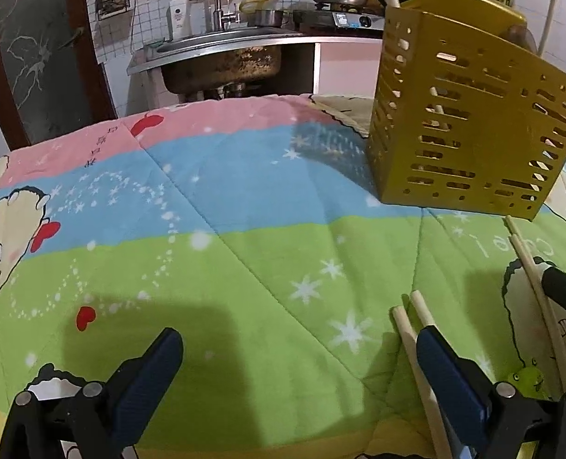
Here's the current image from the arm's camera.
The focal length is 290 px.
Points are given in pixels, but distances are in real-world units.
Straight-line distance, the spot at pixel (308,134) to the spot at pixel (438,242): 14 cm.
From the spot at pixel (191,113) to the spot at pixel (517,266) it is 32 cm.
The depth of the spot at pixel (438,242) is 16 cm.
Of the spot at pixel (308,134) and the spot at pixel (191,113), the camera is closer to the spot at pixel (308,134).
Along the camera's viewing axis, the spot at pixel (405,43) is 12 cm out.
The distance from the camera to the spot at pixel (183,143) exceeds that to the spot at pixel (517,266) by 10 cm.
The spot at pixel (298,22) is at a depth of 107 cm.
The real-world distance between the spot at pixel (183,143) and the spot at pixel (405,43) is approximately 19 cm.
